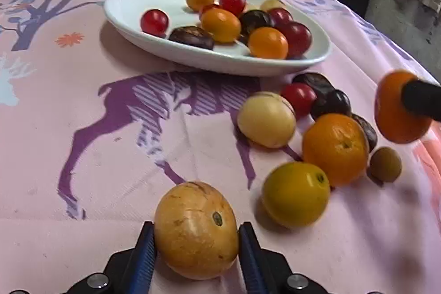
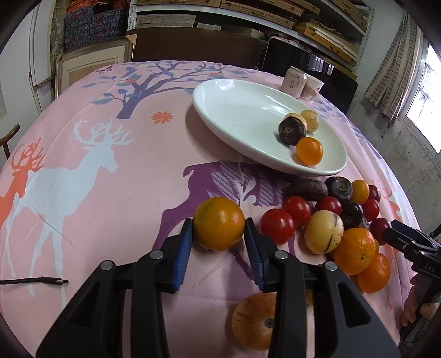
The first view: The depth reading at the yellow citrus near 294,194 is 0.129 m.
